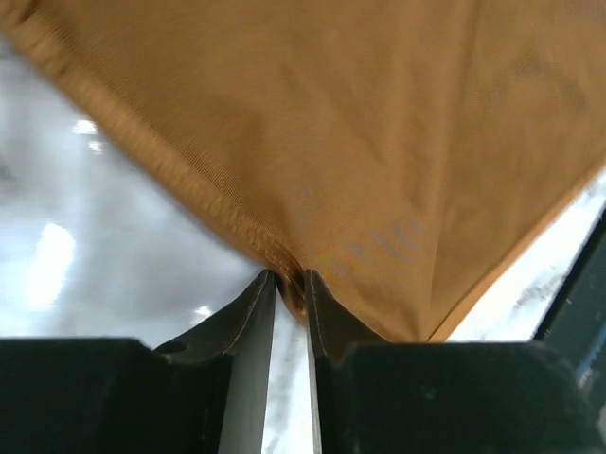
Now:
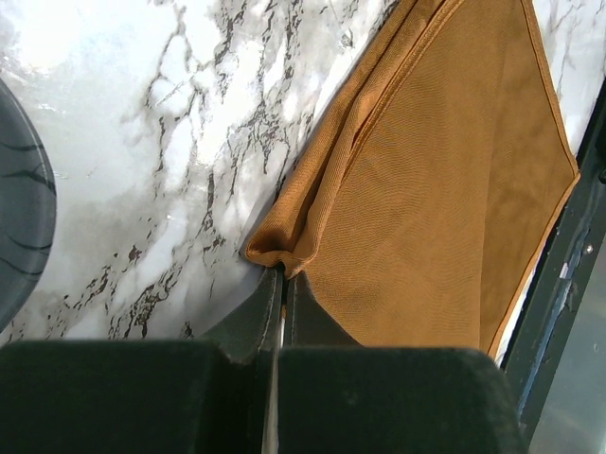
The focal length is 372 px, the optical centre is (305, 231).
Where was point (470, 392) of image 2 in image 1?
on the gripper
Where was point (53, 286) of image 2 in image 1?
out of view
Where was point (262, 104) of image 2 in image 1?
out of view
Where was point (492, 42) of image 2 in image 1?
out of view
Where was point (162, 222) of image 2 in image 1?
out of view
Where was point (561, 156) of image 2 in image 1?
out of view
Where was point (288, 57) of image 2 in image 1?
out of view
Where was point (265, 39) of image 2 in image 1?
out of view
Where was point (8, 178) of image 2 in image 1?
out of view
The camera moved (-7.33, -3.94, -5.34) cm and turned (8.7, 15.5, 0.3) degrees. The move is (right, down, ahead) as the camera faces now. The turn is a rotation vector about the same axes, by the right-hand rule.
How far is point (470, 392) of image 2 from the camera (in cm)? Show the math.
Match in image 1: it moves with the camera, so can't triangulate
Depth by eye ≈ 3.0 cm
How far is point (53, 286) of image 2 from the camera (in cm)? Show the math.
Match in image 1: out of view, so can't triangulate
Depth by eye ≈ 10.7 cm
